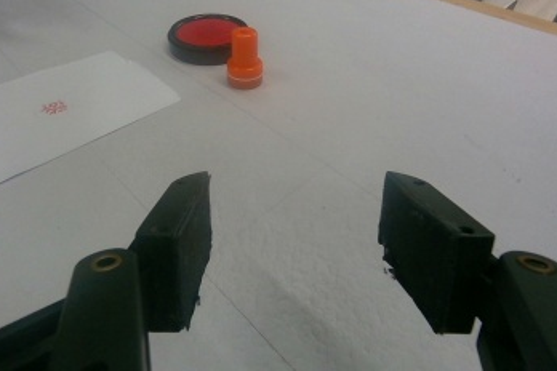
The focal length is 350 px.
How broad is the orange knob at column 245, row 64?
0.02 m.
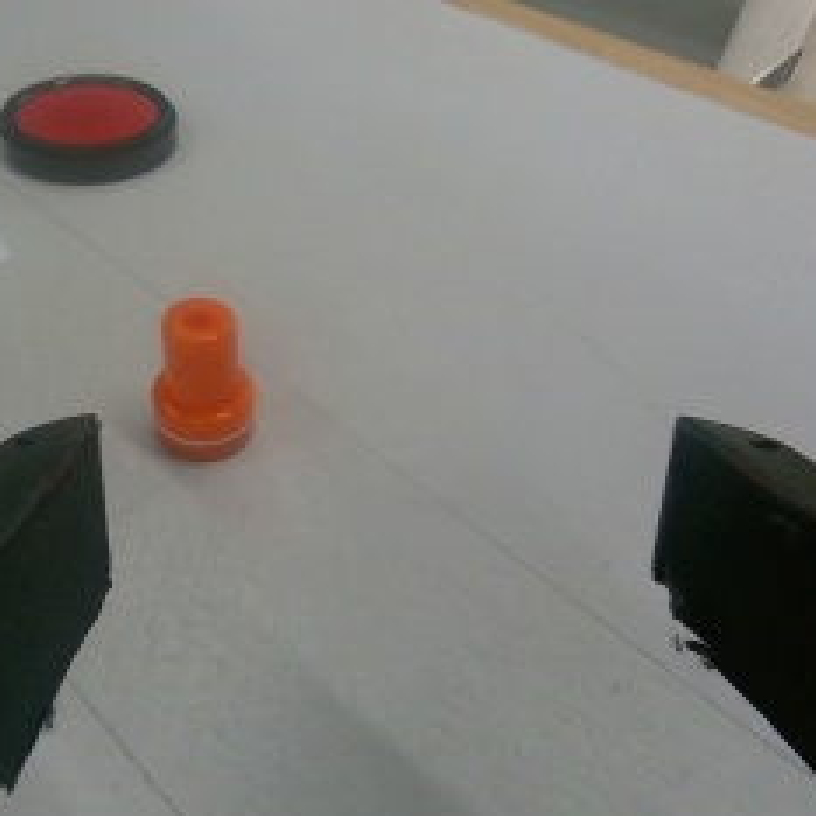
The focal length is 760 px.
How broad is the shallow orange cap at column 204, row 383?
0.02 m.
